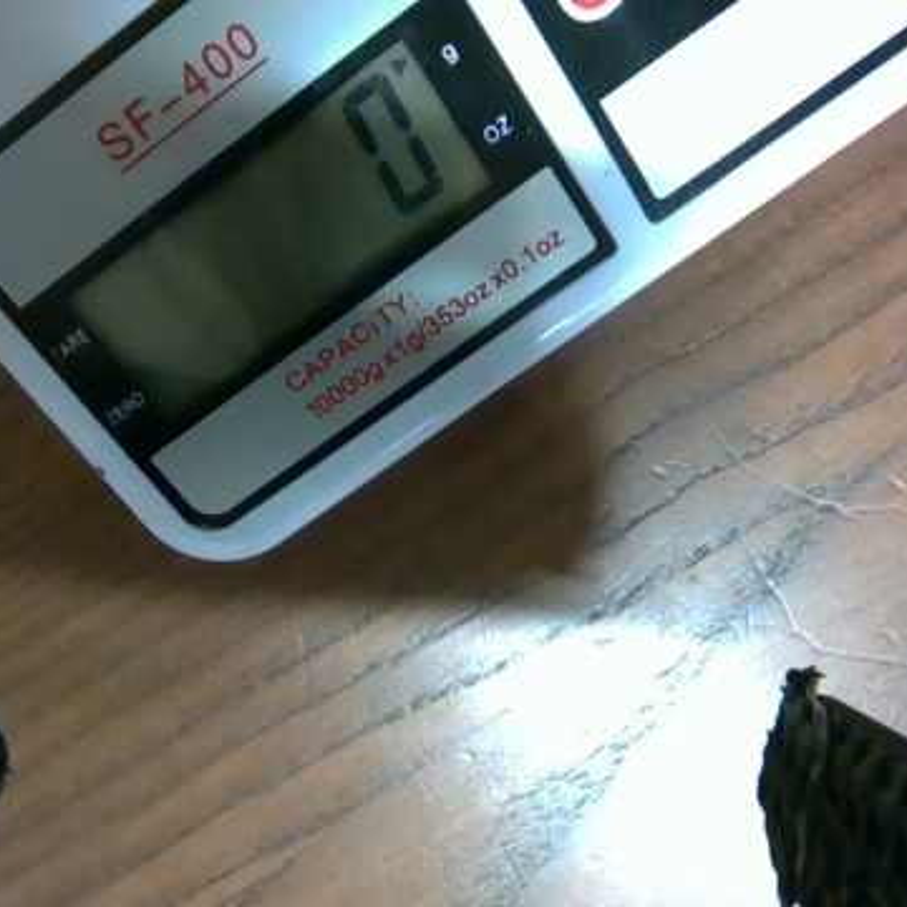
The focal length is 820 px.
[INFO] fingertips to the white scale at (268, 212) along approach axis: 3.4 centimeters
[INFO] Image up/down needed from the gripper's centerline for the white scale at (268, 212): Up
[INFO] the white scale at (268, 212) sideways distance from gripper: Left by 1.4 centimeters
